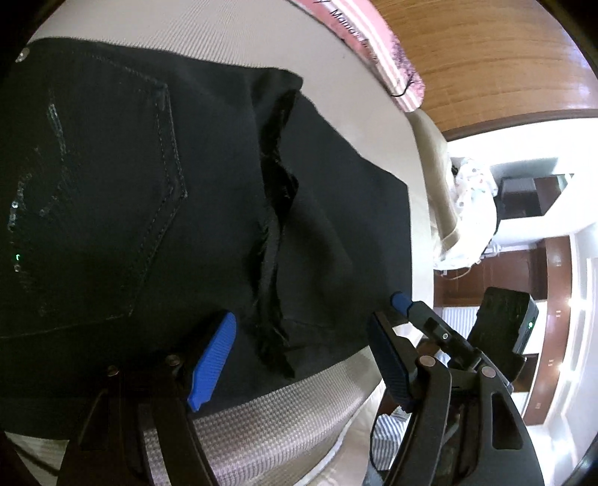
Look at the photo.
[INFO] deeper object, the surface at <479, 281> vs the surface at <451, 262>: surface at <479, 281>
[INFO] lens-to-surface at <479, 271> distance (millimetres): 2813
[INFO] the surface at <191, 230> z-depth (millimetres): 104
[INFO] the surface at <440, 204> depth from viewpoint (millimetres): 734
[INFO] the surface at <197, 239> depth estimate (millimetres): 106
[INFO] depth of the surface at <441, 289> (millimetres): 3200
